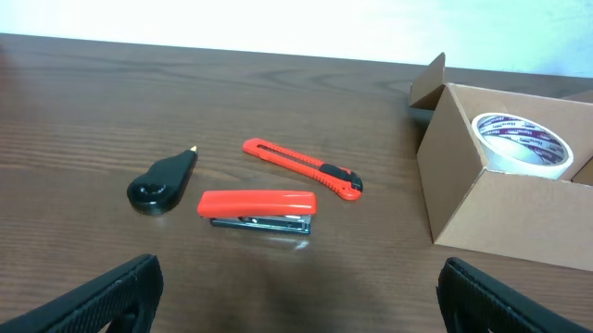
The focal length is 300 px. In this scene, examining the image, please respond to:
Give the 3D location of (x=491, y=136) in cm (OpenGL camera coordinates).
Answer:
(19.2, 3.1, -29.8)

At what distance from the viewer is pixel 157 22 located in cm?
55.3

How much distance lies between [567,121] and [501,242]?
0.166 meters

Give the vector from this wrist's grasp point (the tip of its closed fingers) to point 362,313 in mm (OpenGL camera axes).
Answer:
(50, -78, -134)

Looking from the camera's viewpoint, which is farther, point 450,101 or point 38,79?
point 38,79

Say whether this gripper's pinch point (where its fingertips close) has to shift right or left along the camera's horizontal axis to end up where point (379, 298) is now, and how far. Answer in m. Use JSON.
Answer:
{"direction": "right", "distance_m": 0.065}

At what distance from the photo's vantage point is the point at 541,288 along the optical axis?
25.5 cm

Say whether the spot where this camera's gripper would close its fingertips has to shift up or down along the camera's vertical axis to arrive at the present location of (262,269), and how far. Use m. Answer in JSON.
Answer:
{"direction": "down", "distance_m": 0.051}

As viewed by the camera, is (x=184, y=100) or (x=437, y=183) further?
(x=184, y=100)

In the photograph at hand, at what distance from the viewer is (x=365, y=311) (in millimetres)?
231

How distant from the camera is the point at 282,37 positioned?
570mm

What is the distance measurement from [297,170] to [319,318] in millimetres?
155

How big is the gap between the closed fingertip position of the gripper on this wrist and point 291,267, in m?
0.166

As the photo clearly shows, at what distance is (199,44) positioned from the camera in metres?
0.581

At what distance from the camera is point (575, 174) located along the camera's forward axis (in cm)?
35.5

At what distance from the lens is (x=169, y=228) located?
0.897ft

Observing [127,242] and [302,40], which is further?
[302,40]

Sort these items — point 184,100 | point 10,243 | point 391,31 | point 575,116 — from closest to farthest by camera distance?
point 10,243 → point 575,116 → point 184,100 → point 391,31

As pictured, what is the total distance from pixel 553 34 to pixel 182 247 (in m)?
0.725

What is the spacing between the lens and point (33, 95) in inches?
16.39

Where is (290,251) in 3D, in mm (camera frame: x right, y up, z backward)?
(-8, -74, -264)

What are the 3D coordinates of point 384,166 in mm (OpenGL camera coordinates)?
(102, 0, -358)

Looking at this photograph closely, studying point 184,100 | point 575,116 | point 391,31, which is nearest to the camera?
point 575,116

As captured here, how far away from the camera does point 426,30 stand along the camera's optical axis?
557mm

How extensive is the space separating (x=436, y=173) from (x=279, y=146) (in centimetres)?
17.2

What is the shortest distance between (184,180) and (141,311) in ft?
0.767

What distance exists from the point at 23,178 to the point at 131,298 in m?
0.326
